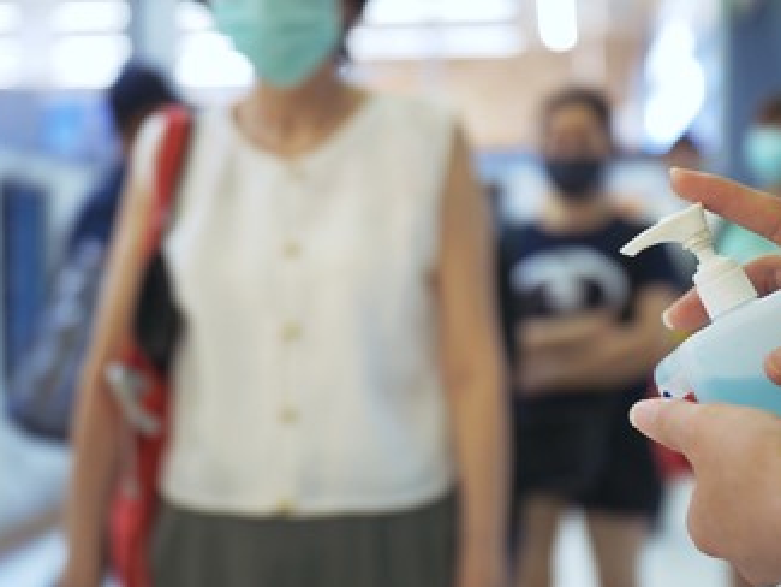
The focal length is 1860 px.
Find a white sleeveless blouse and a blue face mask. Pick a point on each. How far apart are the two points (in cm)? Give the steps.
White sleeveless blouse: pixel (311, 318), depth: about 278.3 cm
Blue face mask: pixel (779, 155), depth: about 372.2 cm
Offset in the image plane: about 97.0 cm
Depth offset = 372.2 - 278.3 = 93.9 cm
Distance = sqrt(offset in the image plane^2 + depth offset^2) = sqrt(97.0^2 + 93.9^2) = 135.0 cm
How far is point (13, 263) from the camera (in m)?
5.61
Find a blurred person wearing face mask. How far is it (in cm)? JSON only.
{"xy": [582, 364], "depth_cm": 403.9}
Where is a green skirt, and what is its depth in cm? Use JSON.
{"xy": [303, 568], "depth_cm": 282.4}
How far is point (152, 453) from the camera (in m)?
2.92
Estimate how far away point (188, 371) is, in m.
2.85
